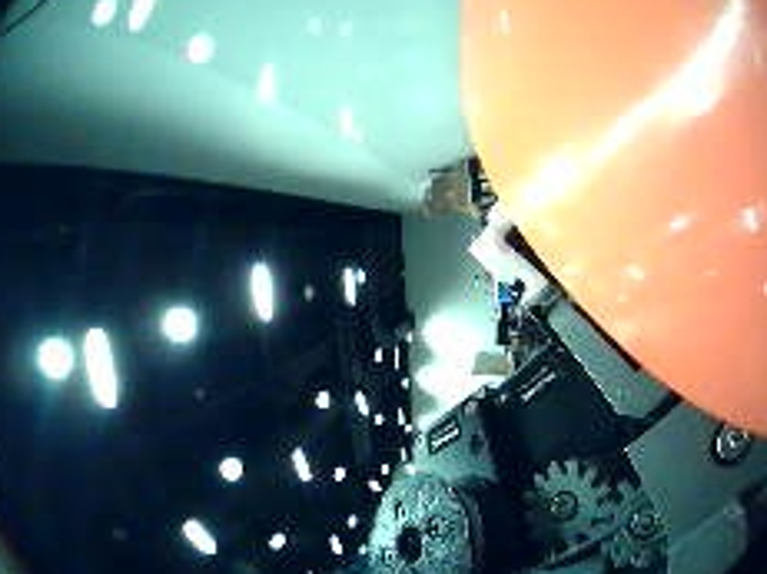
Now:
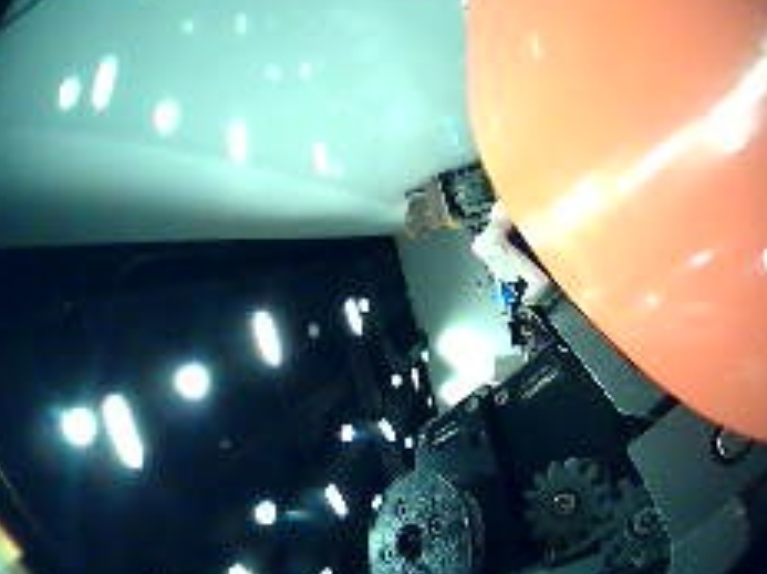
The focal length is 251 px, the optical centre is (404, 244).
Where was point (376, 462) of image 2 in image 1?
[347, 435]
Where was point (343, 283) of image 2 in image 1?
[346, 251]
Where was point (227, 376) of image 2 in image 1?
[216, 325]
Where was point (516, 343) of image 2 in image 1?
[501, 342]
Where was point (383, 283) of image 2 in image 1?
[382, 258]
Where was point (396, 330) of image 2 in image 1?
[387, 307]
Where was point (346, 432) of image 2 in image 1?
[322, 401]
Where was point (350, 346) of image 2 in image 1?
[338, 315]
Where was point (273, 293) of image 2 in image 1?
[275, 248]
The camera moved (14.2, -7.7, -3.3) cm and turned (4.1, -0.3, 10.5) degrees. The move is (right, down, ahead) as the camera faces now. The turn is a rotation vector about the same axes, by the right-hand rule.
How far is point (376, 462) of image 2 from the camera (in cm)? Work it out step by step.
Match in image 1: (347, 435)
Lens distortion: too large to triangulate
Depth ~ 386.7 cm
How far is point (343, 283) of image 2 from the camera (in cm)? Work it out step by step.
Match in image 1: (346, 251)
Lens distortion: small
Corrected for the turn = (346, 251) rotated by (-4.1, 0.3, -10.5) degrees = (351, 279)
Shift in x = 351 - 343 = 8 px, too small to triangulate
Depth ~ 493.5 cm
